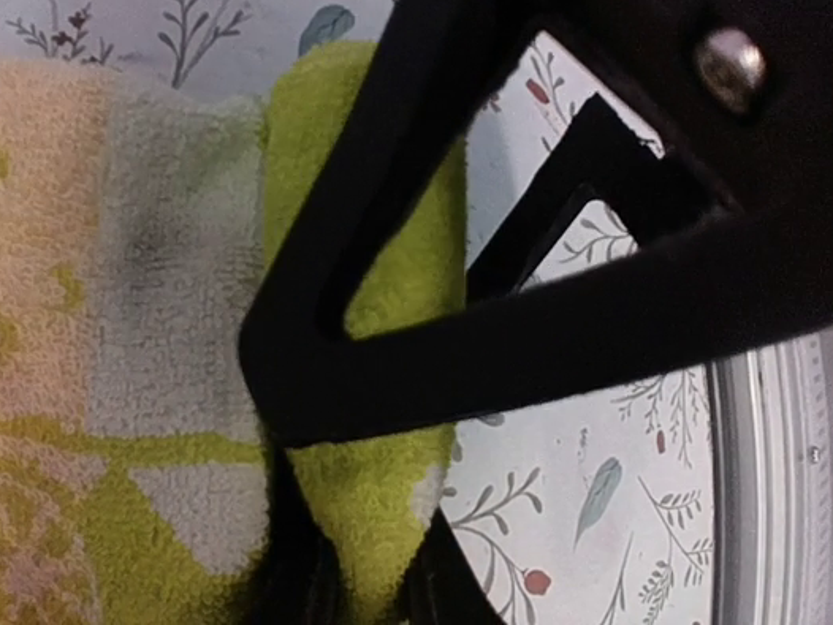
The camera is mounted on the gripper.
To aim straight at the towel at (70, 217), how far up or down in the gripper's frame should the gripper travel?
5.7 cm up.
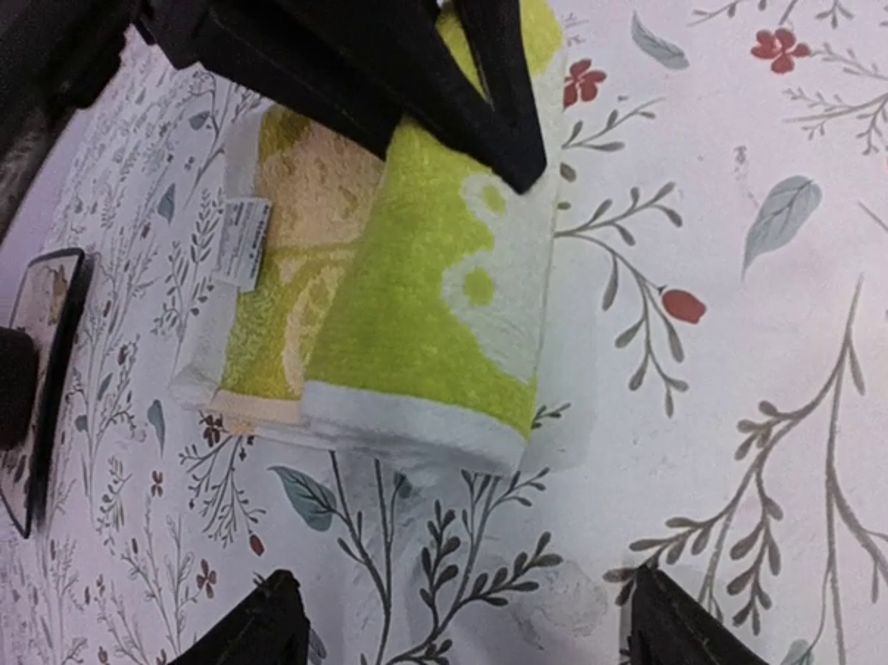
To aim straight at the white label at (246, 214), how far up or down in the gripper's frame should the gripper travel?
6.0 cm up.
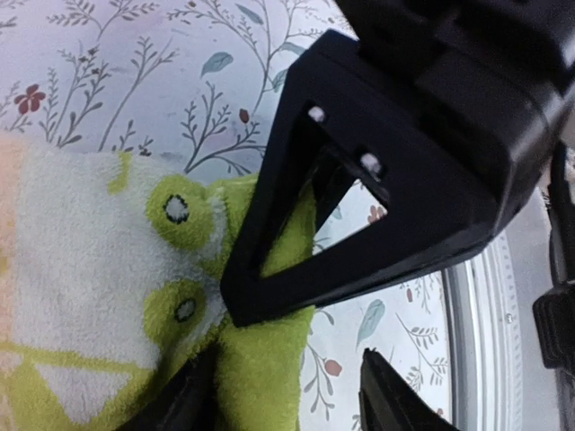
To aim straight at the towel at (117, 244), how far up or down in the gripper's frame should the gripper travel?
4.4 cm up.
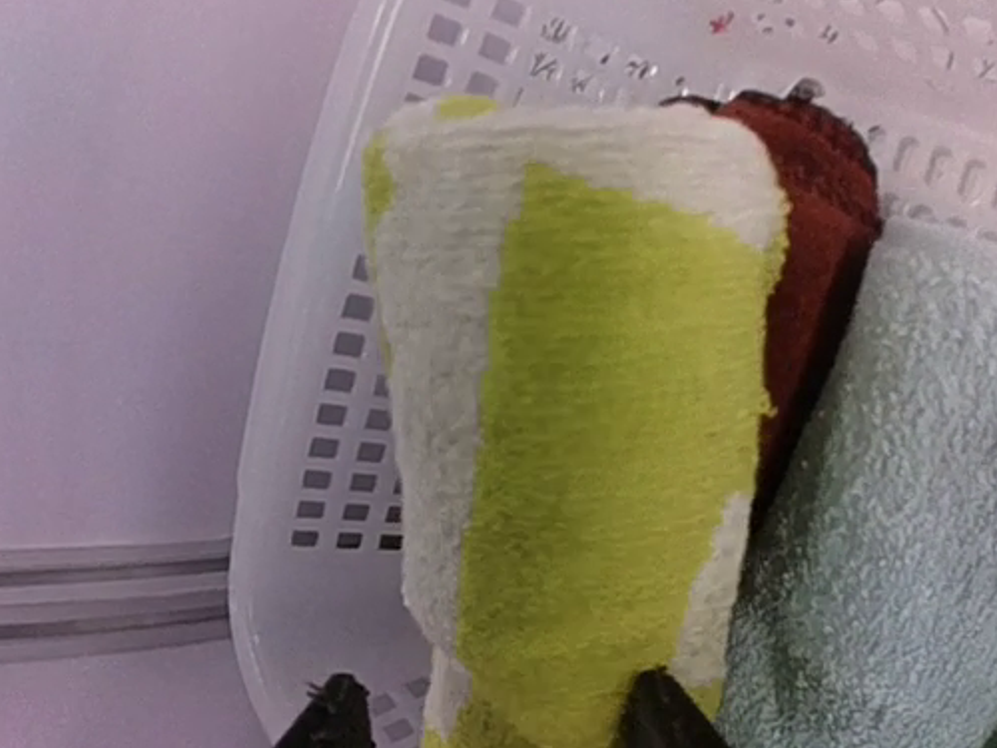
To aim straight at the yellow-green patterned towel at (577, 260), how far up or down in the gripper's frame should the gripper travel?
6.6 cm up.
